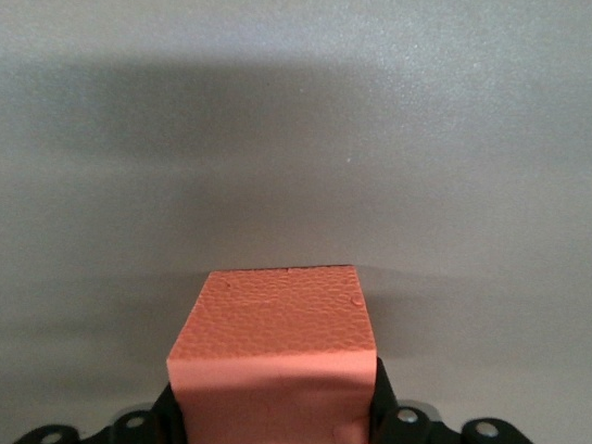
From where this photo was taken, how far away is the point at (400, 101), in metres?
It's 0.150 m away.

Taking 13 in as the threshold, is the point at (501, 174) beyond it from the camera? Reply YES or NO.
NO.

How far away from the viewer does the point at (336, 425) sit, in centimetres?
Around 12.5 cm.

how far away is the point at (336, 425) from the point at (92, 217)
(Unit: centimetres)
Straight line: 11.9 cm.

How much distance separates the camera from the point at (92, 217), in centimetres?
I'd estimate 16.7 cm.

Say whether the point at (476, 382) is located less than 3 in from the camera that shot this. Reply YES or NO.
NO.

